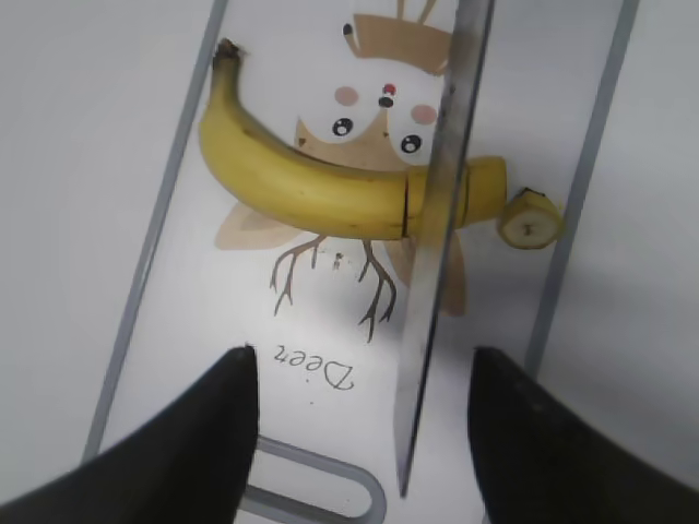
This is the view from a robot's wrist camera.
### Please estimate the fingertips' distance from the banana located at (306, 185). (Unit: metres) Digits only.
0.141

